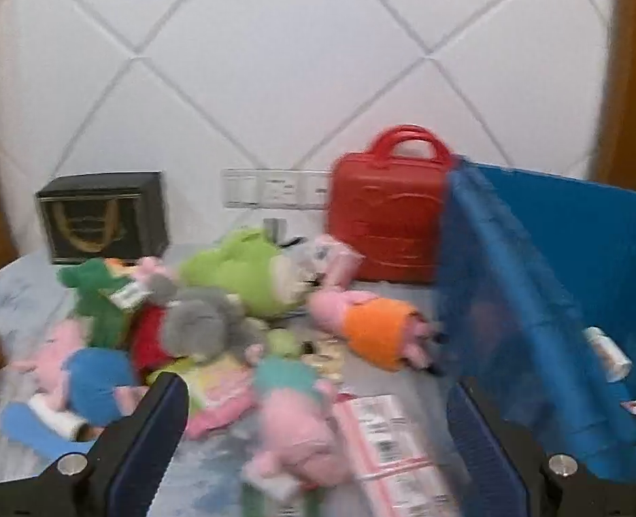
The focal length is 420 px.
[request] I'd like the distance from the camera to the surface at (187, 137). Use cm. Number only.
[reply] 82.1
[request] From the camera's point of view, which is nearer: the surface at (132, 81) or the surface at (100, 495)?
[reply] surface at (100, 495)
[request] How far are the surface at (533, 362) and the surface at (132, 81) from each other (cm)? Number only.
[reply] 85.6
